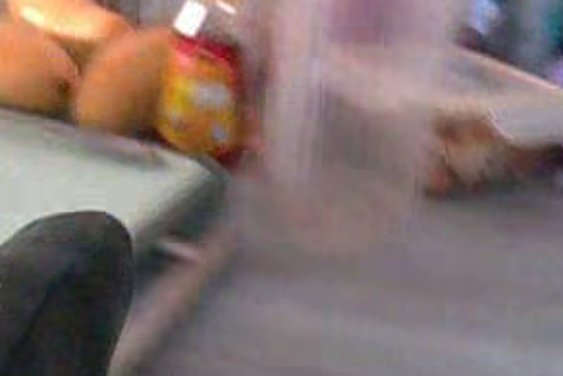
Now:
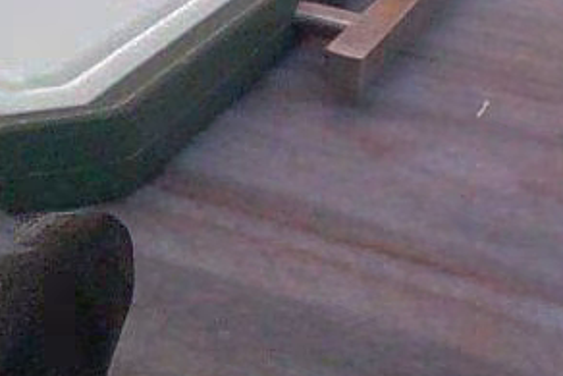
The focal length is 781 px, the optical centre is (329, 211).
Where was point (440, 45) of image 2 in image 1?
[180, 366]
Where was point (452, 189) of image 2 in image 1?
out of view
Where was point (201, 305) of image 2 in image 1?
out of view
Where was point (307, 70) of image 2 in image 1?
out of view
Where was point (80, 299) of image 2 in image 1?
on the gripper
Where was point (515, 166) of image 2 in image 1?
out of view
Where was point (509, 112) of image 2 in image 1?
out of view
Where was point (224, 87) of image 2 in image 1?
out of view
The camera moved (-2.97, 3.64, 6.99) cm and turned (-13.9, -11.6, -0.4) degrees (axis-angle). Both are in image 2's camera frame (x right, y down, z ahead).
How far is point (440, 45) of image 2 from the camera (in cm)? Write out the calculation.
Same point in image 1: (180, 366)
Lens distortion: small
Corrected for the turn = (180, 366) rotated by (13.9, 11.6, 0.4) degrees = (341, 172)
Disparity in y = 172 - 45 = 127 px
Pixels from centre = 172 - 211 = -39 px
Depth = (focal length · move down - pixels from centre · move ahead) / disparity = (781 · 3.64 - (-39) · 6.99) / 127 = (2842.84 - (-272.61)) / 127 = 3115.45 / 127 = 24.5 cm
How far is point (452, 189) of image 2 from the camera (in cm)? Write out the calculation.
Same point in image 1: out of view, so can't triangulate
Depth by eye ≈ 18.6 cm
